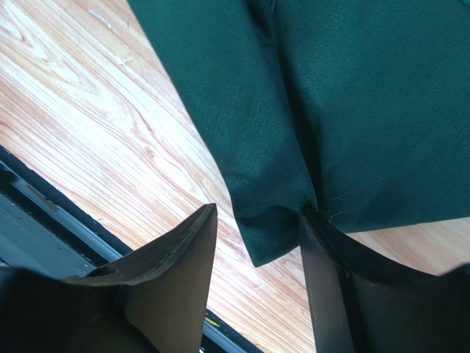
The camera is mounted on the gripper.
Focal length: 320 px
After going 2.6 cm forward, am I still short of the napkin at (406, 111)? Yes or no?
no
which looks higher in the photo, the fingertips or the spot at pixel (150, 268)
the fingertips
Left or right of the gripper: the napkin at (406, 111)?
right
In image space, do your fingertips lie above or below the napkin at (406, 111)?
below
